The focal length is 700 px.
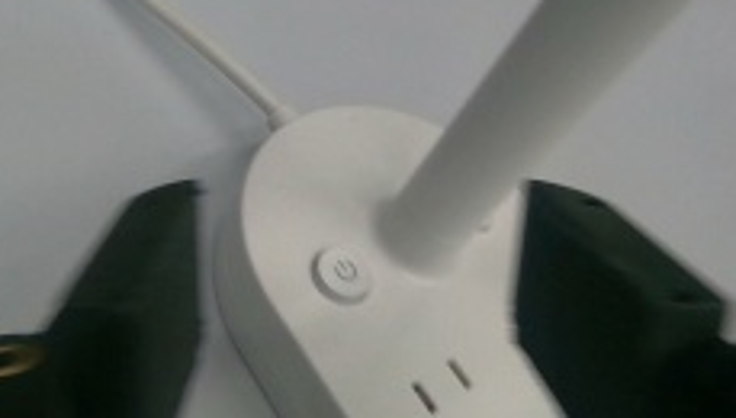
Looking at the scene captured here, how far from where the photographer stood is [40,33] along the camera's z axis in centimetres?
22.6

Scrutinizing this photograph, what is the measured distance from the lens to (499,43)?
1.099ft

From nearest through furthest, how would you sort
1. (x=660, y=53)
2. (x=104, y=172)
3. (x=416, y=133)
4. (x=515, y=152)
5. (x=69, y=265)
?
(x=515, y=152)
(x=69, y=265)
(x=104, y=172)
(x=416, y=133)
(x=660, y=53)

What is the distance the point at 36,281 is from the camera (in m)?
0.18

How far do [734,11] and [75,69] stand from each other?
16.41 inches

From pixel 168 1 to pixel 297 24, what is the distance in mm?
53

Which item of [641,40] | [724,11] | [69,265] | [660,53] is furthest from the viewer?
[724,11]

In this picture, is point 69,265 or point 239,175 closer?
point 69,265

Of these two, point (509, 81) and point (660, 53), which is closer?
point (509, 81)

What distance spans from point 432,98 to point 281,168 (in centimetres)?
11.4

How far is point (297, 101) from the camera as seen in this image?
0.26 meters

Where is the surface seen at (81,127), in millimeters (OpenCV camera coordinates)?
(-90, -26, 211)

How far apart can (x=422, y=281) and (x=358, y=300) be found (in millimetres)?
21

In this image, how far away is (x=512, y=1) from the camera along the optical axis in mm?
362

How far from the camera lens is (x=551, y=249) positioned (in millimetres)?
95

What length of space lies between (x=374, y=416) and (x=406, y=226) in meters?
0.05

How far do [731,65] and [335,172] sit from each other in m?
0.31

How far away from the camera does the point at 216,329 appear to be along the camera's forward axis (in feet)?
0.63

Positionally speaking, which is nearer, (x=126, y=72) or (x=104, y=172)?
(x=104, y=172)

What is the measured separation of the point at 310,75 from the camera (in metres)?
0.27

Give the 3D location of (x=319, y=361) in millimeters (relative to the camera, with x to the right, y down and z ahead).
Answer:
(-12, 36, 166)

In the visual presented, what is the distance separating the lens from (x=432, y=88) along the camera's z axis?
0.29 m

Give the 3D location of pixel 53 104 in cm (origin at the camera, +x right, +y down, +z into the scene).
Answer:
(-10.0, -3.3, 21.2)
